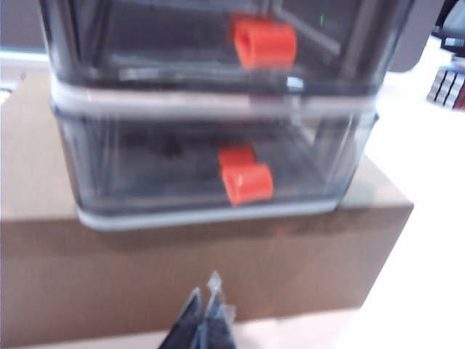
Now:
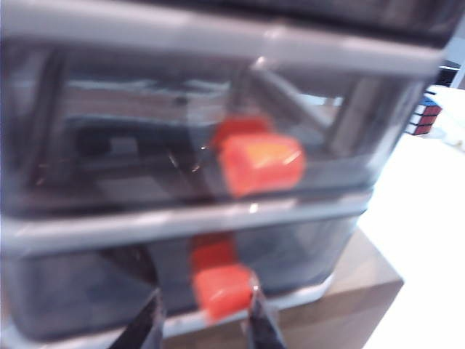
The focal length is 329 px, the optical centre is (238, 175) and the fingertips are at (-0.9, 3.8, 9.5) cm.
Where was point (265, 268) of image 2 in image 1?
[283, 171]
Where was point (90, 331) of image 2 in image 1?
[138, 212]
